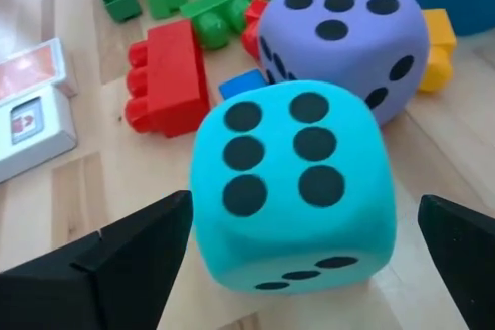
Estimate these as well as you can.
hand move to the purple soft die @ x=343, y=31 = 0.9 inches to the right / 2.1 inches up / 3.3 inches forward
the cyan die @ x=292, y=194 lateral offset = 0.2 inches to the left
